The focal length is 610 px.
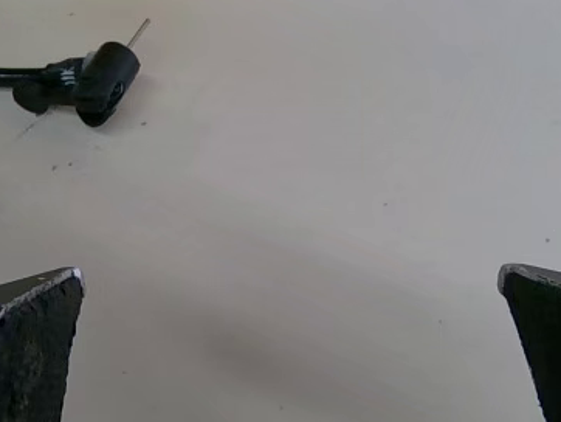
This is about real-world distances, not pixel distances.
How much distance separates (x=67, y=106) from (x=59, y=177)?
3.8 centimetres

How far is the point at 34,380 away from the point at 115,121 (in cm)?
16.2

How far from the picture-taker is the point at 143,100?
237 mm

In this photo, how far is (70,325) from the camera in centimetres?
9.2

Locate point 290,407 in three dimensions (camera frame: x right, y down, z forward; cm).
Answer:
(0.2, 4.9, 14.9)

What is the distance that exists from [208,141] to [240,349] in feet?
0.298

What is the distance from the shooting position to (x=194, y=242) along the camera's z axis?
0.633 ft

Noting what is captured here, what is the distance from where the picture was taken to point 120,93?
0.735 ft

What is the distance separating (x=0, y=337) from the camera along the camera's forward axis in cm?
6.9

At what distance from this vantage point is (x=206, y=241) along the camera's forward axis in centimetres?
19.4

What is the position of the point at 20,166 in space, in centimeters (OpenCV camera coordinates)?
(-9.0, -1.5, 20.6)

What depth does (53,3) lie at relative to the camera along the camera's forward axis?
281 mm

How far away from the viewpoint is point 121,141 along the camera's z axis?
0.219 m

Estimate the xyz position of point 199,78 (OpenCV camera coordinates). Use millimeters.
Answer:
(-33, -54, 251)

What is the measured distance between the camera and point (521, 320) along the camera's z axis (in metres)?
0.099
